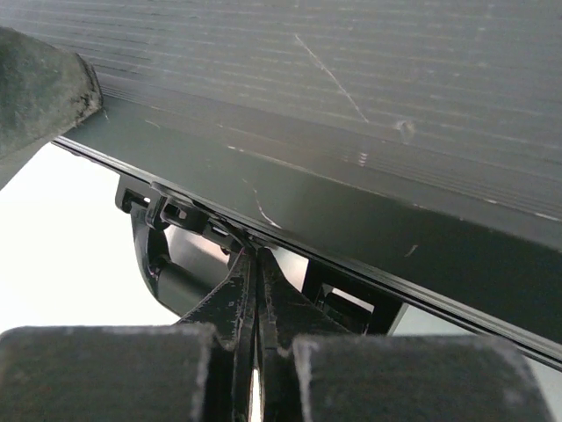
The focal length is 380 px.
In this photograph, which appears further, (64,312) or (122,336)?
(64,312)

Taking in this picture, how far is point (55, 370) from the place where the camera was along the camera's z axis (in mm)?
30

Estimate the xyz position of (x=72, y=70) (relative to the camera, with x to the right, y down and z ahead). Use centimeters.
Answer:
(-5.3, -3.6, 9.4)

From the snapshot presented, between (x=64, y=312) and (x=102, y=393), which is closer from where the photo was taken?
(x=102, y=393)

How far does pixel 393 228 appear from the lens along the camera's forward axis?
2.88 inches

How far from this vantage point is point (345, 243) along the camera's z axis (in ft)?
0.253

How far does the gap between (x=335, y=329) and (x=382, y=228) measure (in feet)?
0.075

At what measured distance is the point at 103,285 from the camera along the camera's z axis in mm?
253

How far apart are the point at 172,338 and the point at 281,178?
5.5 cm

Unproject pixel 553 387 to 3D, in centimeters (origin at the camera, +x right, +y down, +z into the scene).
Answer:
(9.6, 6.2, 13.8)

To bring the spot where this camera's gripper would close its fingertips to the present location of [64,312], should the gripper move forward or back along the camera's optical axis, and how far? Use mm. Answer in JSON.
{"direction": "forward", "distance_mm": 113}

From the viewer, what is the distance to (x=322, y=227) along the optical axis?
0.259 feet

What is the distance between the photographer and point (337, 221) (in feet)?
0.255

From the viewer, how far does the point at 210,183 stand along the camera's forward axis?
9.3 centimetres

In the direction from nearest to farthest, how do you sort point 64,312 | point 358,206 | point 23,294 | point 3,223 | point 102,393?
point 102,393
point 358,206
point 64,312
point 23,294
point 3,223

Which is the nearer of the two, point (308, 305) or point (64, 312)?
point (308, 305)

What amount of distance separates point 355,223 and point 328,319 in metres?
0.022

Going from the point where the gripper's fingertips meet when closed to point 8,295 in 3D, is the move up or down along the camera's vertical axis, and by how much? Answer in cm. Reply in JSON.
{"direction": "down", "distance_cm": 5.3}

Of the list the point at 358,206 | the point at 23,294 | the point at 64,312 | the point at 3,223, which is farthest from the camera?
the point at 3,223

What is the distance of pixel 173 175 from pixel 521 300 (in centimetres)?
8.0

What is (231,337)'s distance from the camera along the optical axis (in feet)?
0.221

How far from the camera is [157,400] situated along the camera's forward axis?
0.029 metres

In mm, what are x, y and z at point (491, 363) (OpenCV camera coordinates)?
(18, 13, 33)

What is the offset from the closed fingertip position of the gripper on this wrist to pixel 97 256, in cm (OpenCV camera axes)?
(-12.1, 1.5, 11.2)

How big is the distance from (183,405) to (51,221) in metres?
0.320

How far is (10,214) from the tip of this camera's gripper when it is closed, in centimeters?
29.0

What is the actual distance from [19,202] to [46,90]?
0.284 m
